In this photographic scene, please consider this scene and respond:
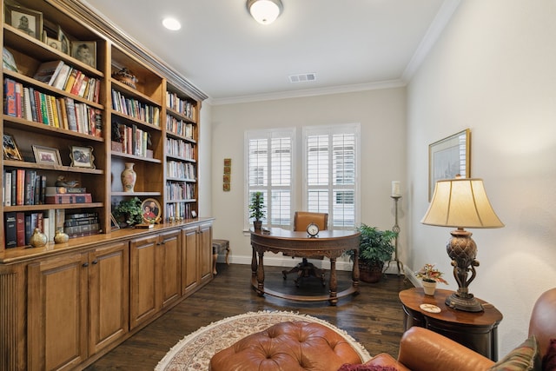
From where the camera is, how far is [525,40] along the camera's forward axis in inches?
57.3

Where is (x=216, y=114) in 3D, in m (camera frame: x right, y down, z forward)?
(-1.14, -1.33, 4.76)

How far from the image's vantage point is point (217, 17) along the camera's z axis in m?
2.49

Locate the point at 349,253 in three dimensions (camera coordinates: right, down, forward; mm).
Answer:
(1036, 980, 3699)

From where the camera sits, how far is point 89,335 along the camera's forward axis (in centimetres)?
189

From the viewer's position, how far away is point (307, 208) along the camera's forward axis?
4.32 metres

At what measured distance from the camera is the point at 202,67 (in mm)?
3508

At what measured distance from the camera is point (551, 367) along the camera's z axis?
0.74 m

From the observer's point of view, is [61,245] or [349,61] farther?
[349,61]

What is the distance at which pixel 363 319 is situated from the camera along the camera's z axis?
8.52 ft

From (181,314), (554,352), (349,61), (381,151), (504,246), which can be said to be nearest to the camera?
(554,352)

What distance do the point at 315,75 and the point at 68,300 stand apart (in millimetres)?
3701

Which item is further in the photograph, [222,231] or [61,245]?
[222,231]

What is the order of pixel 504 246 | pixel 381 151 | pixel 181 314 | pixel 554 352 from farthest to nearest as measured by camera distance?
pixel 381 151 > pixel 181 314 > pixel 504 246 > pixel 554 352

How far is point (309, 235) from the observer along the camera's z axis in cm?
296

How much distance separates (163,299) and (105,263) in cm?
89

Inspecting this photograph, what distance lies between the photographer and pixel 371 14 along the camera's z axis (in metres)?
2.46

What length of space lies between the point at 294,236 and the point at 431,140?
1.91 meters

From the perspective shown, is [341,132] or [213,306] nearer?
[213,306]

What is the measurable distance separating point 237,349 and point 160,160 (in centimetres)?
230

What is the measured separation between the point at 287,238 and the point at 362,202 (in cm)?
182

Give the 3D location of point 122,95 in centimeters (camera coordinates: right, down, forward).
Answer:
(-165, -96, 273)

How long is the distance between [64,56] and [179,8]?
1.05 meters
